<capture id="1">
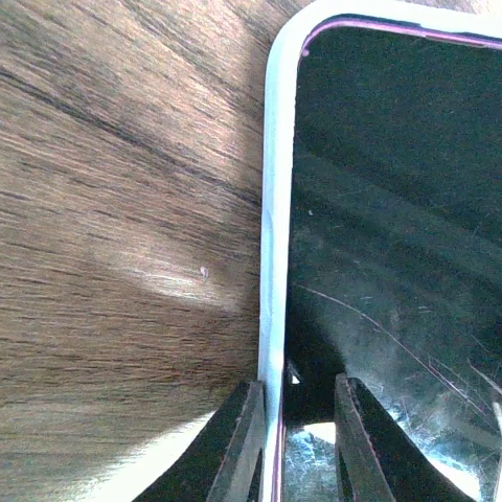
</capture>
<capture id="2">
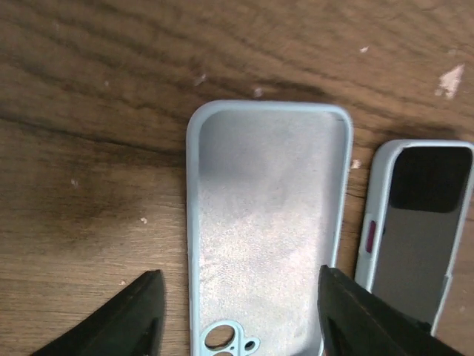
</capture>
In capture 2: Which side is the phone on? right
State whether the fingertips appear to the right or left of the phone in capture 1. left
